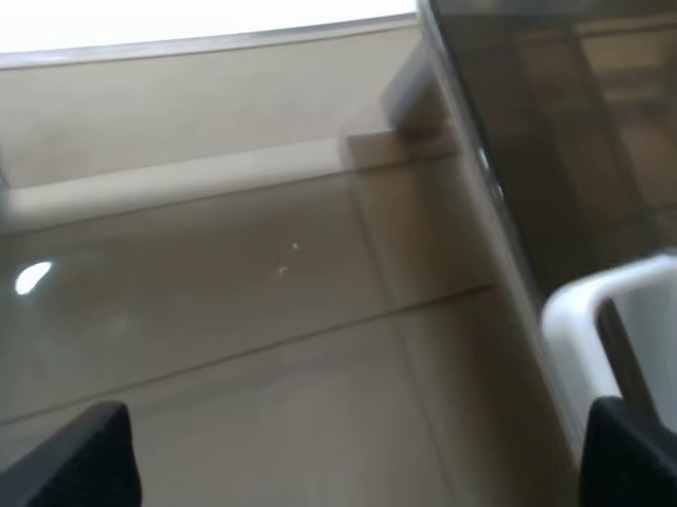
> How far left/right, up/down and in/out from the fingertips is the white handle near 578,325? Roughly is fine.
right 0.05 m, then up 0.00 m, then forward 0.03 m
